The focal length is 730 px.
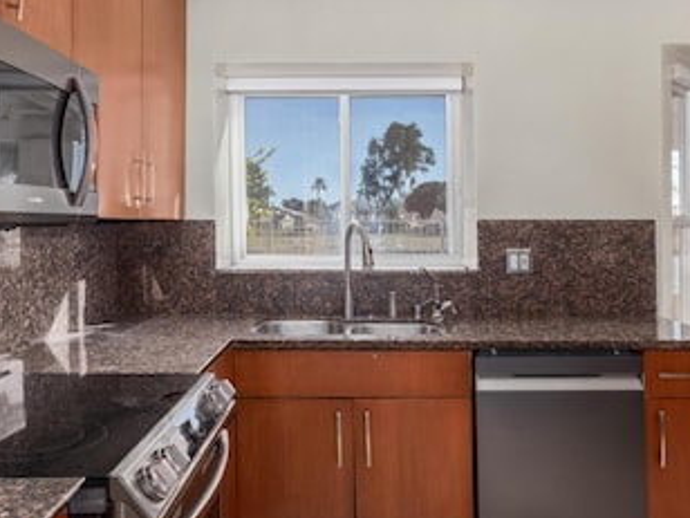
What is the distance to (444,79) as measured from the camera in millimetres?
3143

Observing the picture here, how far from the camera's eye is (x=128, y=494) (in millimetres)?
1181

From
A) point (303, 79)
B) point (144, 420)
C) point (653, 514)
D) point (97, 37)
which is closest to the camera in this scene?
point (144, 420)

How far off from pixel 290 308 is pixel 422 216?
717 millimetres

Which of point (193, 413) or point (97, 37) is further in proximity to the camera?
point (97, 37)

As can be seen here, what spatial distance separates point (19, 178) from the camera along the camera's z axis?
4.67 feet

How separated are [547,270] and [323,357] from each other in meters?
1.10

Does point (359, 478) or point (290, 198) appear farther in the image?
point (290, 198)

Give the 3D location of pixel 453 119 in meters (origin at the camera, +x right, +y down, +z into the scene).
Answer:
(0.49, -0.63, 3.21)

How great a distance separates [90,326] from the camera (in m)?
2.80

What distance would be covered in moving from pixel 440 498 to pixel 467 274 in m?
0.94

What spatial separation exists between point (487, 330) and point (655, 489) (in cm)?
76

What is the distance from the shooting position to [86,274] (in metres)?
2.78

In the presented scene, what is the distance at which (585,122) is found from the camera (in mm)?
3039

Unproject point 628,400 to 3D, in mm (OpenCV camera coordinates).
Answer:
(953, 469, 2448)

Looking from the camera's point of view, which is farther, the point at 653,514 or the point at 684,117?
the point at 684,117

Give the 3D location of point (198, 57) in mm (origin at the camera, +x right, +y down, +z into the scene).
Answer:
(-632, -876, 3113)

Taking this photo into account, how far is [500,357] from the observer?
8.17ft

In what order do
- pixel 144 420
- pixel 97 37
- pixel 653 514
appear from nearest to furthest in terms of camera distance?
pixel 144 420, pixel 97 37, pixel 653 514

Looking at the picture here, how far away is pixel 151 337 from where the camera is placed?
101 inches

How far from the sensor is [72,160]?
1636 millimetres

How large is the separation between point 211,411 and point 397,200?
5.60ft

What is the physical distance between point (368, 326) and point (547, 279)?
784mm
